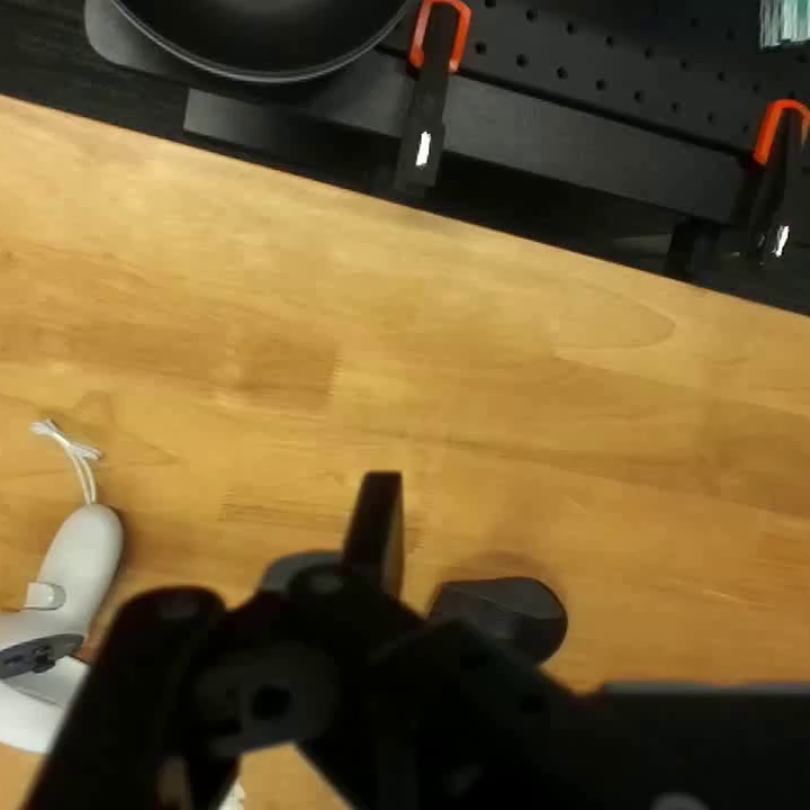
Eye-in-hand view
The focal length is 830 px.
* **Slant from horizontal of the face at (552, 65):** 1 degree
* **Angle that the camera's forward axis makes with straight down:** 14 degrees
